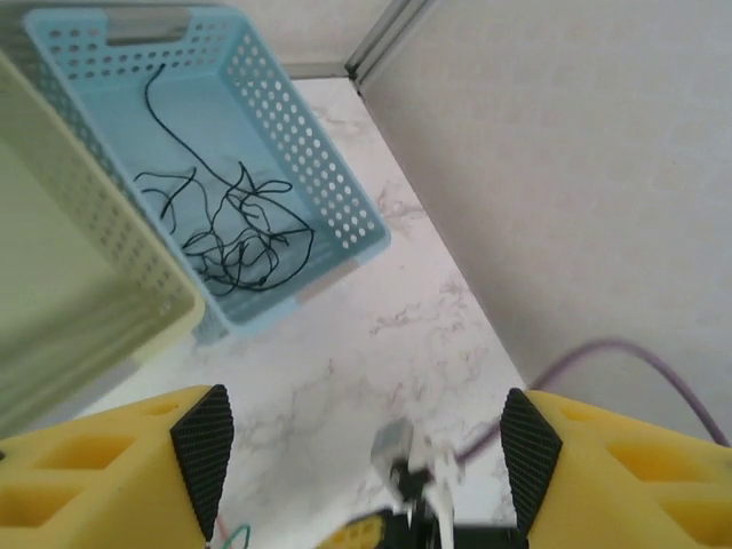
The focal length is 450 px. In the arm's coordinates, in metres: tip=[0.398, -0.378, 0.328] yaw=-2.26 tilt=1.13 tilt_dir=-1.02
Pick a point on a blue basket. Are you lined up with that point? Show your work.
Blue basket: at (309, 137)
Going straight down, the gripper lands at: (125, 486)
Gap right in the image ≈ 0.083 m
Gap up in the image ≈ 0.338 m
Image right, in the arm's axes = (cos(yaw), sin(yaw)) = (cos(-2.26), sin(-2.26)) = (-0.636, -0.772)
Image up, in the arm's axes = (-sin(yaw), cos(yaw)) = (0.772, -0.636)
Move = gap right · image right + gap up · image up = 0.083 · (-0.636, -0.772) + 0.338 · (0.772, -0.636) = (0.208, -0.279) m
Target = tip + move = (0.398, -0.378) + (0.208, -0.279) = (0.606, -0.657) m
Distance to move = √(0.208² + (-0.279)²) = 0.348 m
Lined up (within 0.02 m)? 0.348 ≥ 0.02, so no
